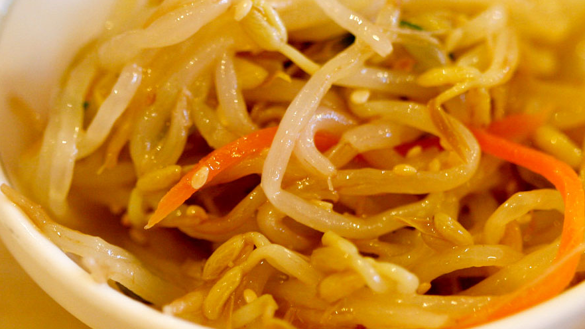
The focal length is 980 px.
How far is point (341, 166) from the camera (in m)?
0.15
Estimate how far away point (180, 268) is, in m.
0.15
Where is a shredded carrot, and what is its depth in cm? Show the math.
Position in the image: (211, 170)
Opposite edges: (146, 226), (274, 127)
Apparent size = sqrt((274 - 146)^2 + (226 - 127)^2) = 162 px
Real size ≈ 2.4 cm
Depth = focal length * real size / apparent size = 980 * 2.4 / 162 = 14.5 cm
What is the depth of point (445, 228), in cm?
14.4
